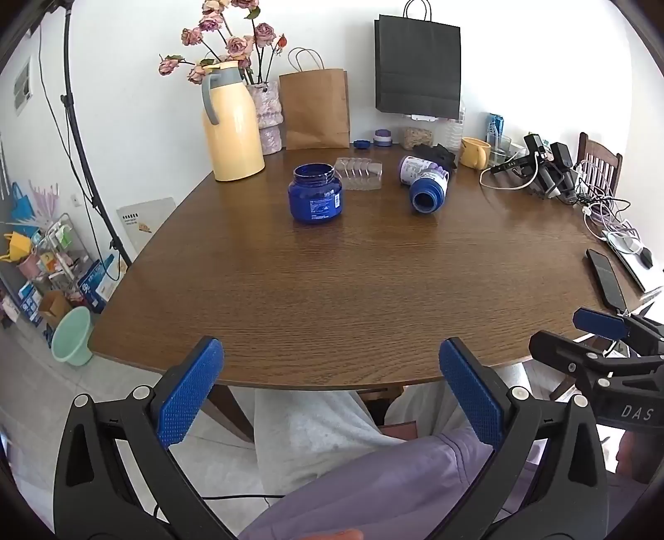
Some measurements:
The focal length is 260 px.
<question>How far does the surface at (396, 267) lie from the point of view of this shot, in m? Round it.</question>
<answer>0.33m</answer>
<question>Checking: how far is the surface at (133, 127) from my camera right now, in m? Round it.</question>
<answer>0.71m</answer>
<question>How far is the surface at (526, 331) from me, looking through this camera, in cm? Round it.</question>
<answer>23cm</answer>
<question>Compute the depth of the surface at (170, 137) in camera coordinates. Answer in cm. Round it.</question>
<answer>77cm</answer>
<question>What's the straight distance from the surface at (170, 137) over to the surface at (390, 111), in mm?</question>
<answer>816mm</answer>
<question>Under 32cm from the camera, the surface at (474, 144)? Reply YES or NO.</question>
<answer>NO</answer>
